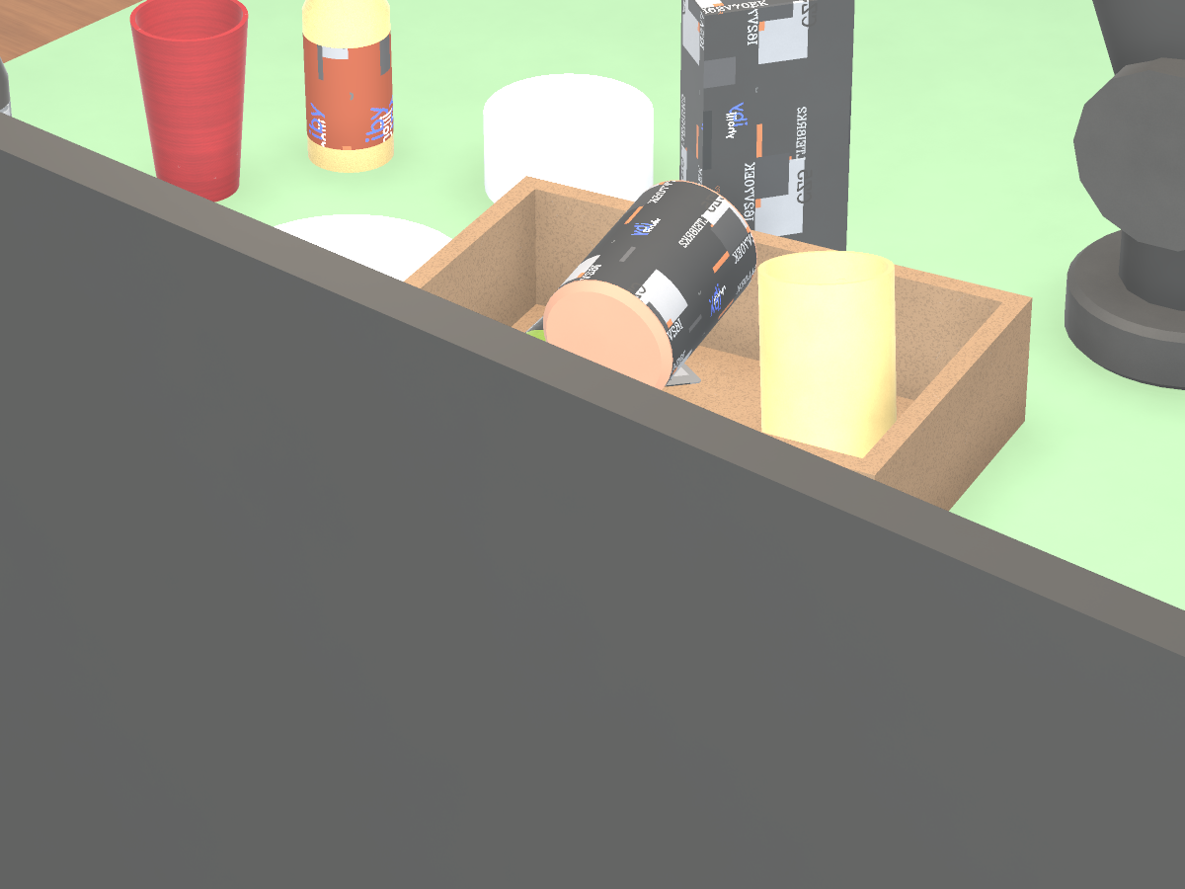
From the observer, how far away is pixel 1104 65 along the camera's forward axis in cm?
255.4

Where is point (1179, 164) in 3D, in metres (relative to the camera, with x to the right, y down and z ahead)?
(0.307, -0.147, 2.154)

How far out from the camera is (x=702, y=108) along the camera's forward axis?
2.199 metres

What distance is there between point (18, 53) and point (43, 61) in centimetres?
172.8

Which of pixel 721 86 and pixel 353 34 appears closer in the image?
pixel 721 86

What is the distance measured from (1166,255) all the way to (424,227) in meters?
0.424

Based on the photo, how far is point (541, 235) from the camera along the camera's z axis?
2.265 metres

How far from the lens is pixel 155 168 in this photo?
2.403 m

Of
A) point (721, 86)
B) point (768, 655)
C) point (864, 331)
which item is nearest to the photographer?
point (768, 655)

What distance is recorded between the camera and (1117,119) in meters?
2.160

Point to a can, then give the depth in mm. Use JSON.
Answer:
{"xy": [655, 282], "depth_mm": 2089}

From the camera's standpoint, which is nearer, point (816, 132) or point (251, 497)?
point (251, 497)

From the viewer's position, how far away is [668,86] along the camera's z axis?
2.530 meters

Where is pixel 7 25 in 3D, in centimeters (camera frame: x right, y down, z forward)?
(-61.5, -44.0, 432.2)

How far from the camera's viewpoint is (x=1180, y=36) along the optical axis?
2142 mm

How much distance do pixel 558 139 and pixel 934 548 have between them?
49.58 inches

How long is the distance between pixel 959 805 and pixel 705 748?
101mm

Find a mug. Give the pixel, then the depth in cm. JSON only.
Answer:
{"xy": [828, 349], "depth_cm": 206.0}

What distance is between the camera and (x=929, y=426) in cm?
204.9
